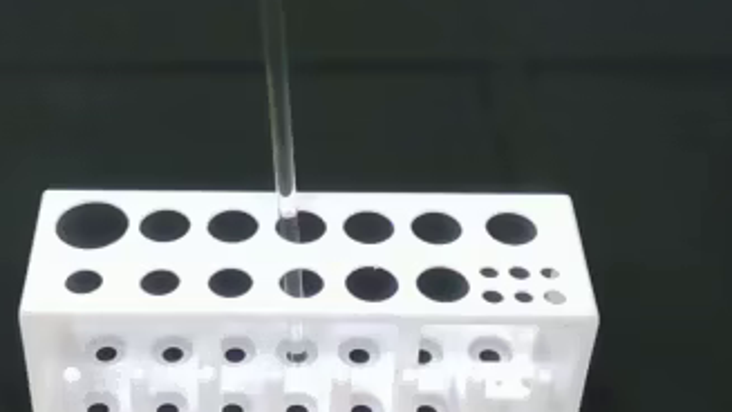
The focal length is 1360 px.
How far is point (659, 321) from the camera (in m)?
0.65
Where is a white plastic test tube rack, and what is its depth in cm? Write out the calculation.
Pixel: (388, 363)
Edges: (25, 350), (589, 353)
Size in the image = √((589 - 25)² + (353 - 350)²) = 564 px
Real size ≈ 22.5 cm
Distance from the camera = focal length × real size / size in the image = 1360 × 22.5 / 564 = 54.3 cm
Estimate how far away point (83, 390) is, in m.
0.56
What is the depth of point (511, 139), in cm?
75.2
